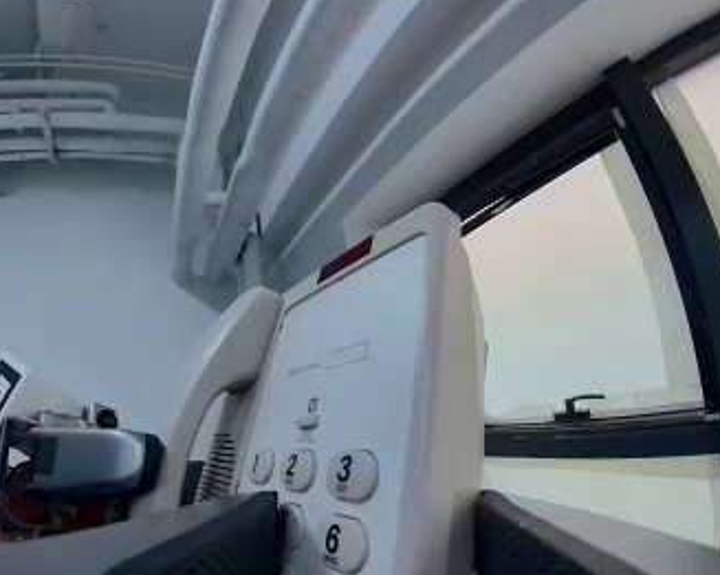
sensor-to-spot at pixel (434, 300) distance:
9.4cm
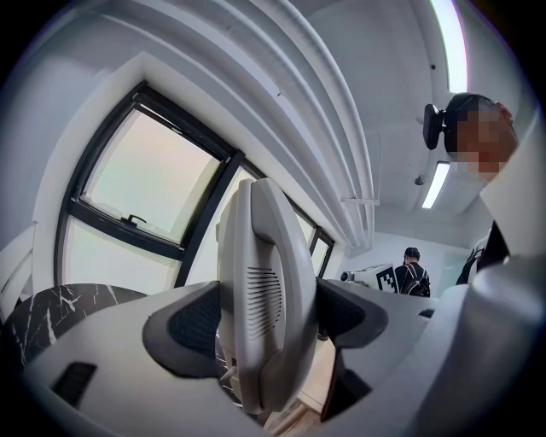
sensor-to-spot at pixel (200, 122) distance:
71.6cm
